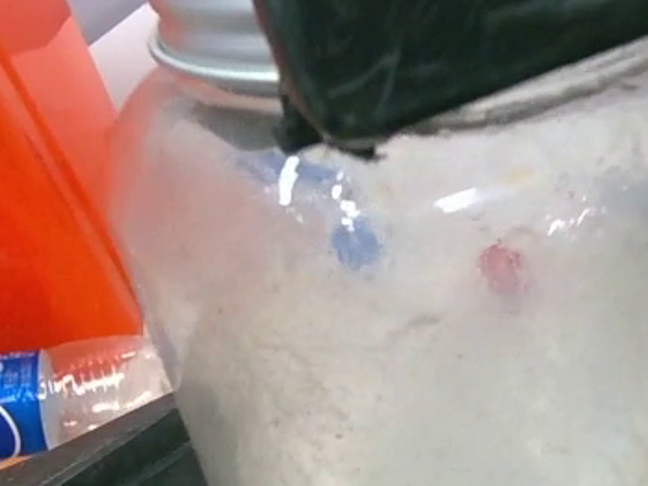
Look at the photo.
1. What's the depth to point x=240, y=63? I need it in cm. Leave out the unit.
6.9
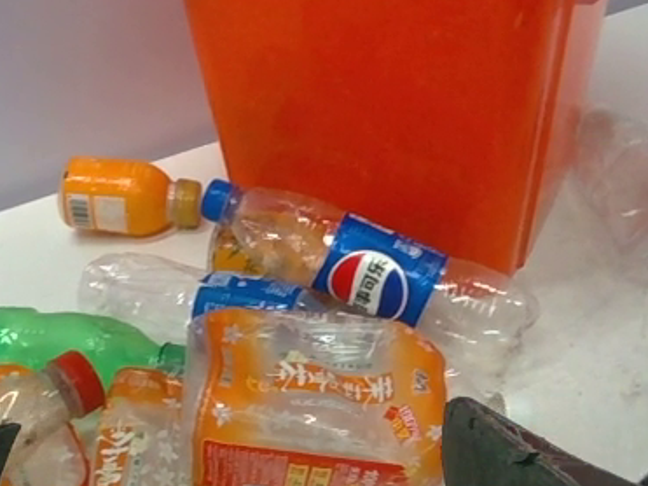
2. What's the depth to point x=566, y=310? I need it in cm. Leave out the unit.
55.3
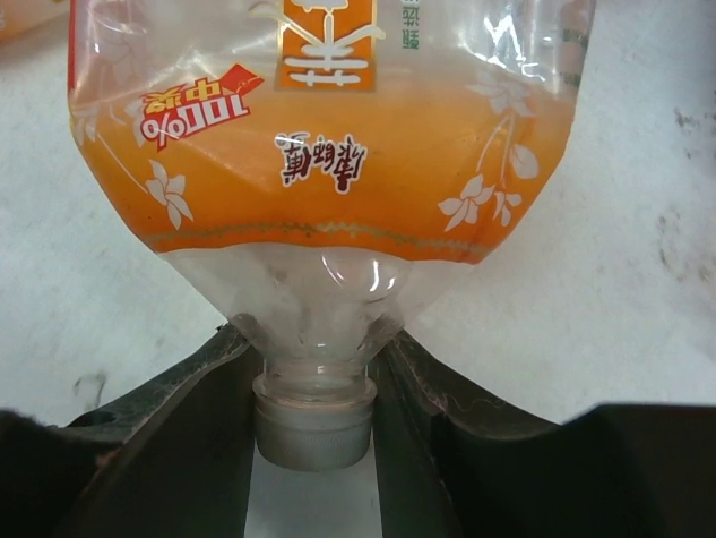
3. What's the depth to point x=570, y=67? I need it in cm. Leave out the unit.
9.8
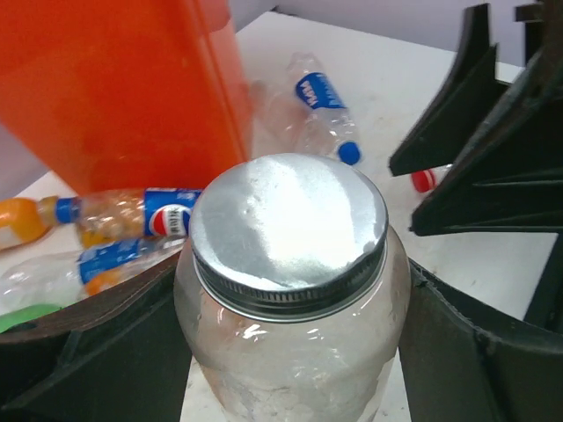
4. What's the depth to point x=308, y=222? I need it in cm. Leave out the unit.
9.4
